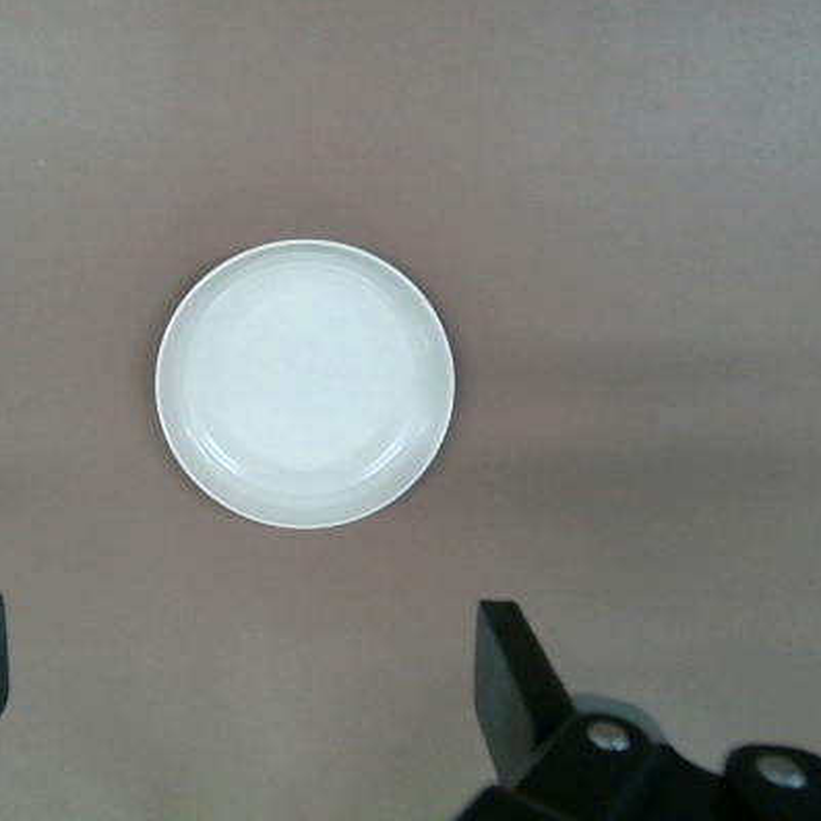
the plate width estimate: 199 millimeters
